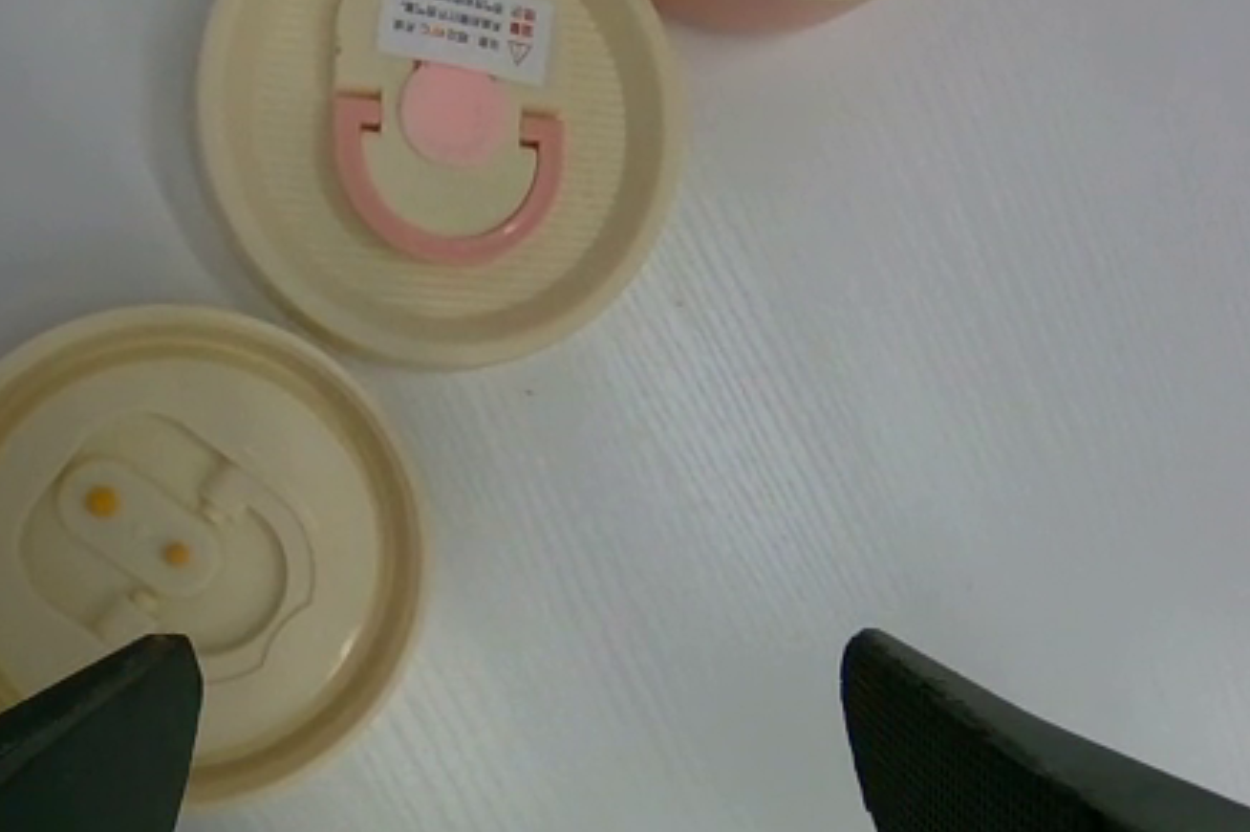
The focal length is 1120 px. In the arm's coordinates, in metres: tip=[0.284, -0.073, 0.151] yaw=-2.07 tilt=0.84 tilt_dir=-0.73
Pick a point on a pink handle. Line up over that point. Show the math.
Pink handle: pixel (356, 113)
Going straight down, the gripper lands at: (383, 569)
Error right in the image: about -0.007 m
Error up in the image: about 0.105 m
Image right, in the arm's axes = (cos(yaw), sin(yaw)) = (cos(-2.07), sin(-2.07)) = (-0.479, -0.878)
Image up, in the arm's axes = (-sin(yaw), cos(yaw)) = (0.878, -0.479)
Move = error right * image right + error up * image up = -0.007 * (-0.479, -0.878) + 0.105 * (0.878, -0.479) = (0.096, -0.044) m
New position = tip + move = (0.284, -0.073) + (0.096, -0.044) = (0.380, -0.117) m
Distance to move = sqrt(0.096^2 + (-0.044)^2) = 0.106 m
Lined up before moving (within 0.02 m)? 0.106 >= 0.02, so no
